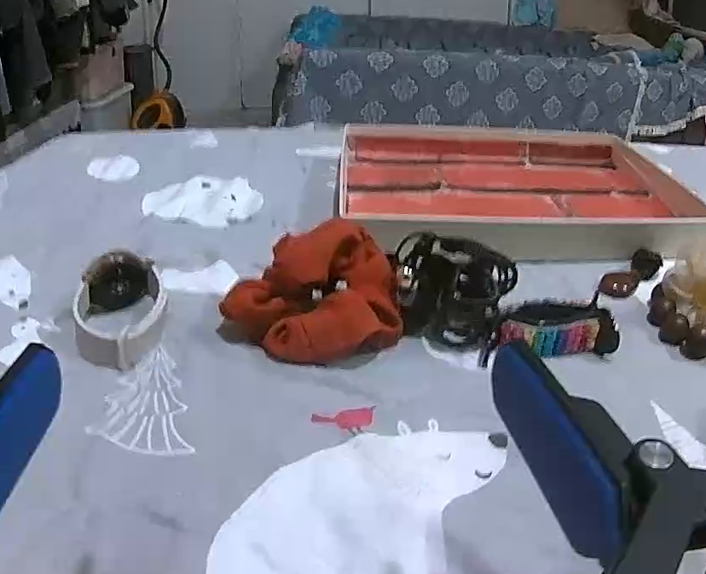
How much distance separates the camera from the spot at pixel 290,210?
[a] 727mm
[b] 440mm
b
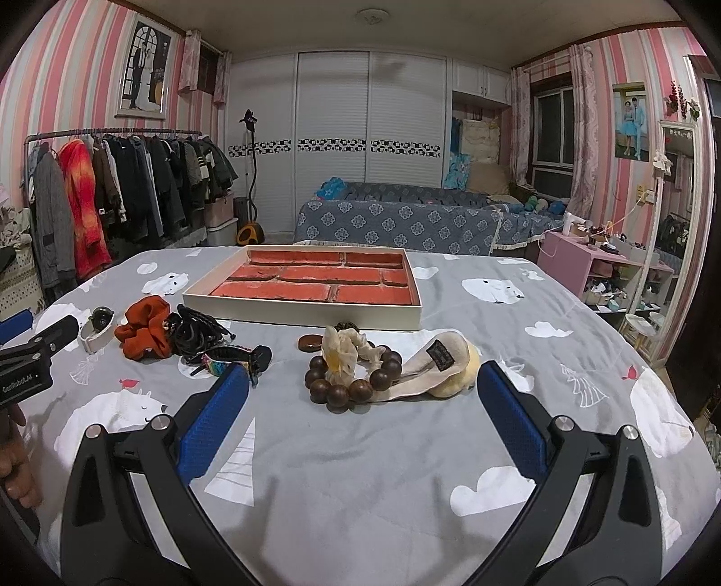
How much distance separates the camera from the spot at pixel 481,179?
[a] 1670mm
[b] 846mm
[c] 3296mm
c
